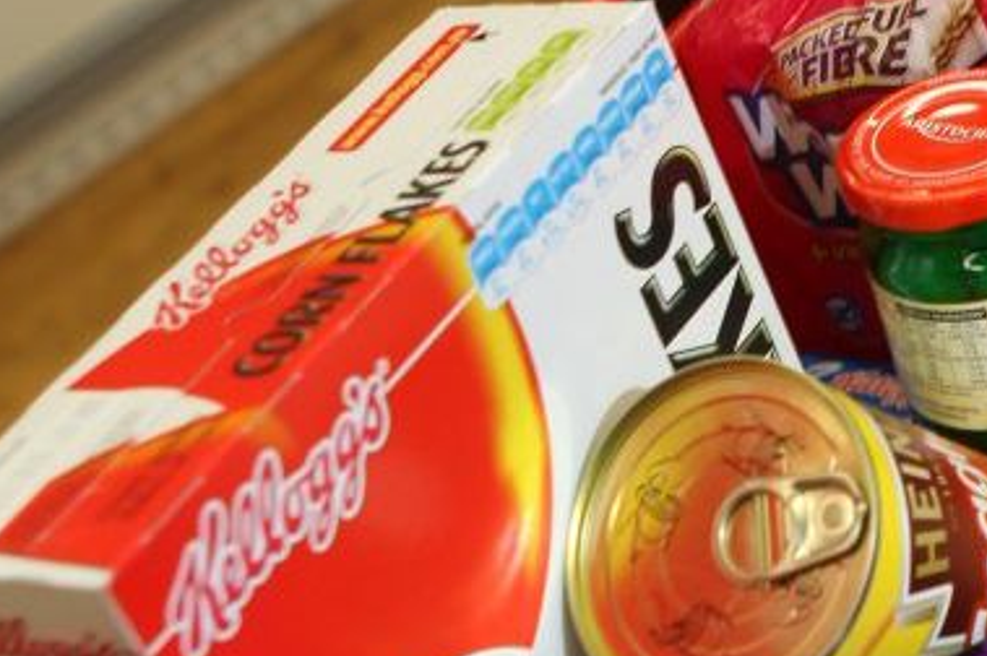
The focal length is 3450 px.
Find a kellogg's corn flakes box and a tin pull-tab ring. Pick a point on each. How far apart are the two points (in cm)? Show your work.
Kellogg's corn flakes box: pixel (365, 527), depth ~ 74.3 cm
Tin pull-tab ring: pixel (787, 527), depth ~ 78.8 cm
Difference across the image ~ 8.8 cm
Depth difference = 78.8 - 74.3 = 4.5 cm
Total distance = sqrt(difference across the image**2 + depth difference**2) = sqrt(8.8**2 + 4.5**2) = 9.9 cm
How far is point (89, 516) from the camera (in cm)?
69.8
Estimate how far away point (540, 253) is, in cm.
79.6
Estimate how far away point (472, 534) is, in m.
0.775
